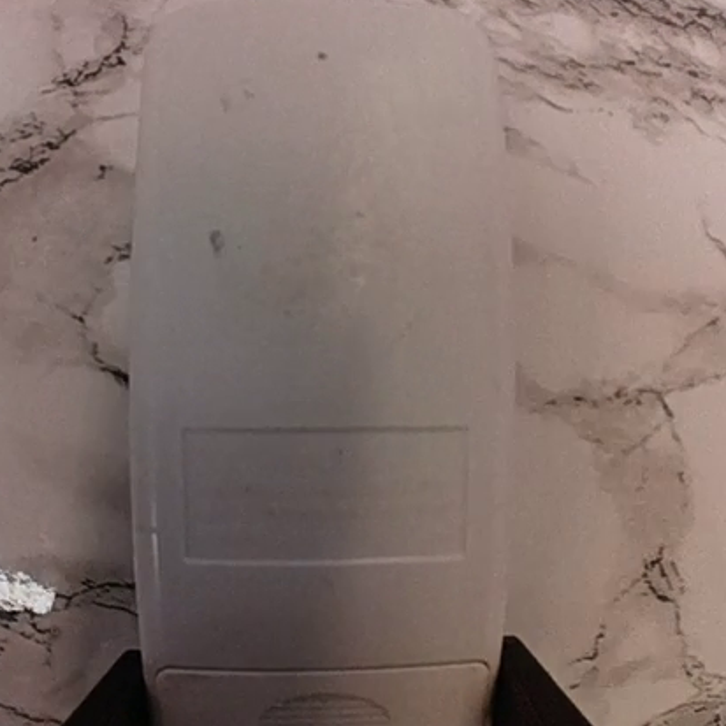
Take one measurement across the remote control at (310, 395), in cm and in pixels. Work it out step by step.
Physical span: about 5.1 cm
Opposite edges: (130, 395), (512, 395)
Span in the image = 512 - 130 = 382 px
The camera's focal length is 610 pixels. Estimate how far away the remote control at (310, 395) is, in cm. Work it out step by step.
Depth = focal length * physical span / span in the image = 610 * 5.1 / 382 = 8.1 cm
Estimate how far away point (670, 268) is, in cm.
10.8
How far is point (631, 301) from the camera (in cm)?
10.7
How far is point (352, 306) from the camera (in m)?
0.077
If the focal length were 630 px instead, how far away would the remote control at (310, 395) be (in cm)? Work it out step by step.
Depth = focal length * physical span / span in the image = 630 * 5.1 / 382 = 8.4 cm
